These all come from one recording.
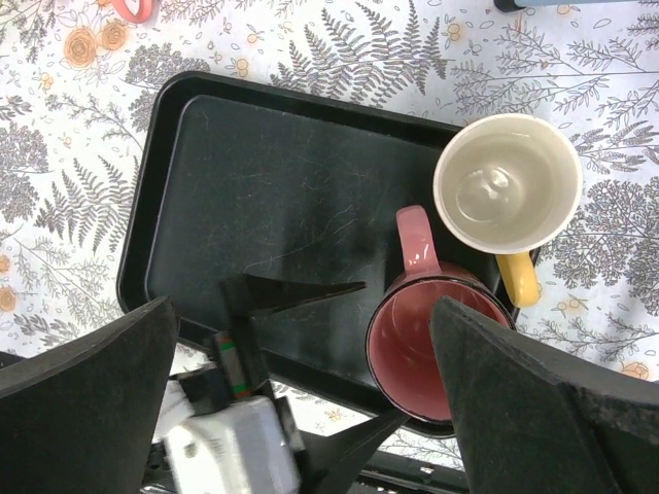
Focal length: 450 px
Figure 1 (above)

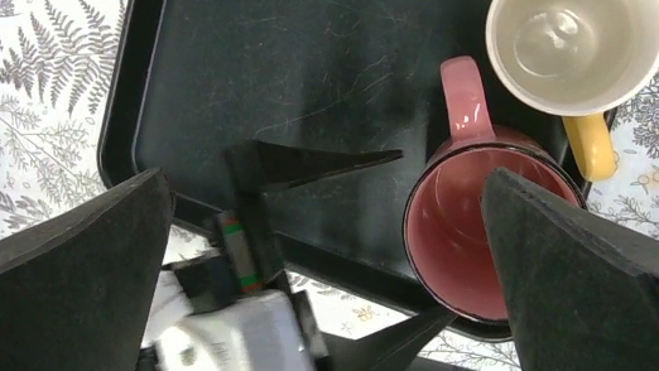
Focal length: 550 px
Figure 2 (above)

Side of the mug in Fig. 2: right.
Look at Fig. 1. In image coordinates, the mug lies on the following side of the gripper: right.
